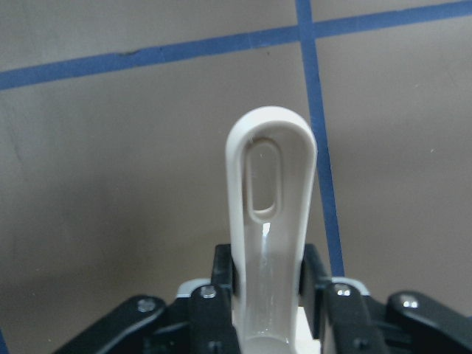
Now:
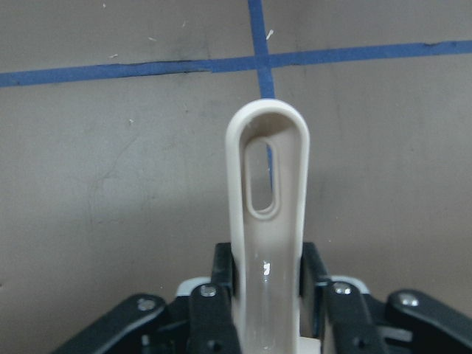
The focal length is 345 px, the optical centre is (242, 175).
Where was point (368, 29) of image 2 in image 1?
[40, 40]
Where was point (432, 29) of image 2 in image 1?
[127, 32]
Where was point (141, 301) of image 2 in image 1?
on the gripper
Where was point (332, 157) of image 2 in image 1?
[20, 204]
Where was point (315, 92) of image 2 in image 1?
out of view
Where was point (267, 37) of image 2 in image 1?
out of view
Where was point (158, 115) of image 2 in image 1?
out of view
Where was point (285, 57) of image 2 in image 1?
out of view
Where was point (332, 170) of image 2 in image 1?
[22, 219]
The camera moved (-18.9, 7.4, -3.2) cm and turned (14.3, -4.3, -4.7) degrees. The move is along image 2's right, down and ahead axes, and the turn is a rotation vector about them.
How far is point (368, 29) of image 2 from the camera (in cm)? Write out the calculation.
Same point in image 1: (40, 40)
Lens distortion: small
With the camera's turn undone = (40, 40) rotated by (-14.3, 4.3, 4.7) degrees = (92, 122)
Parallax in x = 92 - 368 = -276 px
Pixels from centre = 92 - 242 = -150 px
Depth = (focal length * move right - pixels from centre * move ahead) / parallax = (345 * (-18.9) - (-150) * (-3.2)) / (-276) = (-6520.5 - 480) / (-276) = -7000.5 / (-276) = 25.4 cm
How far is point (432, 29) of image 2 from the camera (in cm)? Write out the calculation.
Same point in image 1: (127, 32)
Lens distortion: small
With the camera's turn undone = (127, 32) rotated by (-14.3, 4.3, 4.7) degrees = (170, 120)
Parallax in x = 170 - 432 = -262 px
Pixels from centre = 170 - 242 = -72 px
Depth = (focal length * move right - pixels from centre * move ahead) / parallax = (345 * (-18.9) - (-72) * (-3.2)) / (-262) = (-6520.5 - 230.4) / (-262) = -6750.9 / (-262) = 25.8 cm
